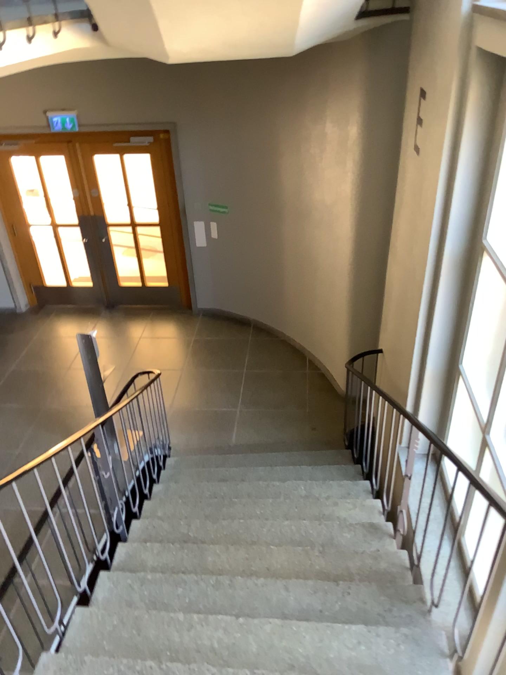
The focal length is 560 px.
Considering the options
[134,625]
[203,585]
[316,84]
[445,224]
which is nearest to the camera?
[134,625]

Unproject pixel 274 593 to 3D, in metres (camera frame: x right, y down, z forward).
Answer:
(0.10, 1.24, 2.63)

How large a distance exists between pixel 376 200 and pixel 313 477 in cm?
234

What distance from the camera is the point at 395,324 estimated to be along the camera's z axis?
13.3ft

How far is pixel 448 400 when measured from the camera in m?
3.68

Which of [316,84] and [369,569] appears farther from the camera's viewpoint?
[316,84]

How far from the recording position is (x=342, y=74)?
14.9 feet

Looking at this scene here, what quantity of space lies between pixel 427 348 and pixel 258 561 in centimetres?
178

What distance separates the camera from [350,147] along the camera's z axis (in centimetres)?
474

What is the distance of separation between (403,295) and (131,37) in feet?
7.92

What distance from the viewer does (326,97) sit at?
4832 mm

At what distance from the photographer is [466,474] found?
2117 mm

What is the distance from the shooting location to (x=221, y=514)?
3.59 meters

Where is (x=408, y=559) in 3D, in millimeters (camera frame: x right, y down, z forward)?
(835, 1220, 2969)

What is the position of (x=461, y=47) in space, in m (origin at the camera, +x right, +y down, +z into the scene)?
(1.02, -1.38, 2.71)

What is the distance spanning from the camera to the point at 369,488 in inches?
159

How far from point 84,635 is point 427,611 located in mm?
1487

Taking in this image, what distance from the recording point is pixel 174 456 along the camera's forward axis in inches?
187

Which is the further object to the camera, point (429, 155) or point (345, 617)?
point (429, 155)

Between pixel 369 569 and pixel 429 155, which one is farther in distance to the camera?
pixel 429 155

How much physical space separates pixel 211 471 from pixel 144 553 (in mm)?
1325

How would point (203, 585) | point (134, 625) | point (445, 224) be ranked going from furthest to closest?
point (445, 224) > point (203, 585) > point (134, 625)

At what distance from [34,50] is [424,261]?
2768mm
